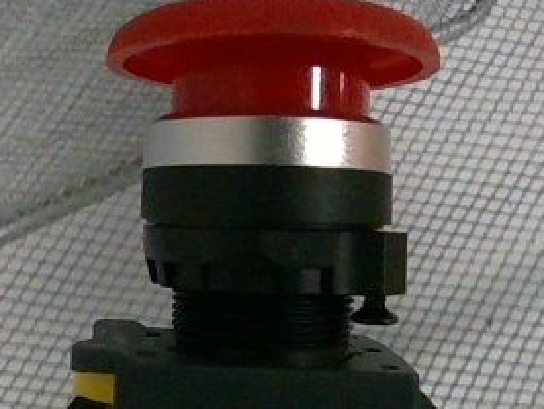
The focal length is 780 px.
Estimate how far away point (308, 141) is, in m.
0.079
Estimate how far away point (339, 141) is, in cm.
8.0
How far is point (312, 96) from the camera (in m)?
0.081
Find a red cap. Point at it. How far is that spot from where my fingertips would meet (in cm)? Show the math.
Where the fingertips would meet: at (238, 381), depth ≈ 10.2 cm
Red cap: at (237, 53), depth ≈ 8.0 cm
Ahead = object depth - fingertip depth = 8.0 - 10.2 = -2.2 cm
Right of the fingertips ≈ -0.2 cm
Down from the fingertips ≈ -3.8 cm
Straight-line distance = √(ahead² + right² + down²) = √((-2.2)² + (-0.2)² + (-3.8)²) = 4.4 cm
